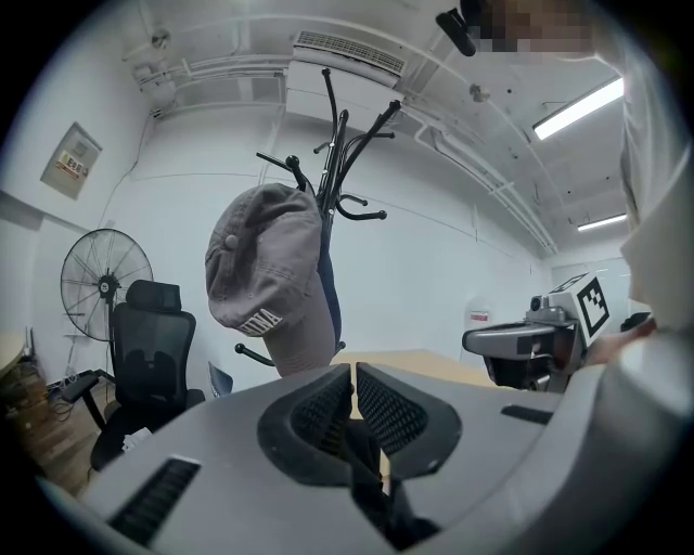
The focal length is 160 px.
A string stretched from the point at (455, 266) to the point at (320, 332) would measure 199cm.
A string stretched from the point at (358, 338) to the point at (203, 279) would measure 133cm.
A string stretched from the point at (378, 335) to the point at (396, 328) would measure 18cm.
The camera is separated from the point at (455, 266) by 170cm.
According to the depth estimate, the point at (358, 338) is 133cm from the camera.
